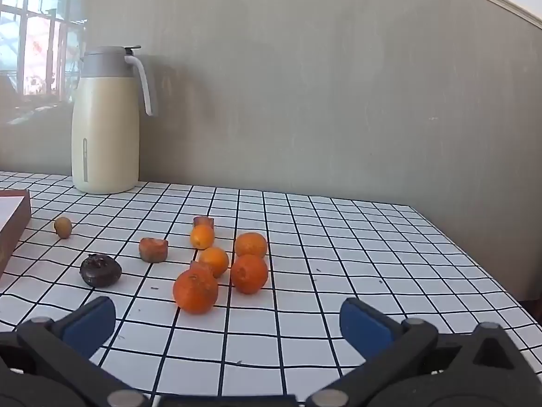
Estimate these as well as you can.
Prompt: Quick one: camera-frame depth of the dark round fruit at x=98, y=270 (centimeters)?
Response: 34.2 centimeters

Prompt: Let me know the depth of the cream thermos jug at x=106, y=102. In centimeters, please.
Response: 57.0 centimeters

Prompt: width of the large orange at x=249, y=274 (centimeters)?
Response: 3.9 centimeters

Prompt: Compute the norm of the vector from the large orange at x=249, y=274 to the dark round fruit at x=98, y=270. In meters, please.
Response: 0.156 meters

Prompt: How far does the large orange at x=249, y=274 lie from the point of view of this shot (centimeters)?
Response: 35.0 centimeters

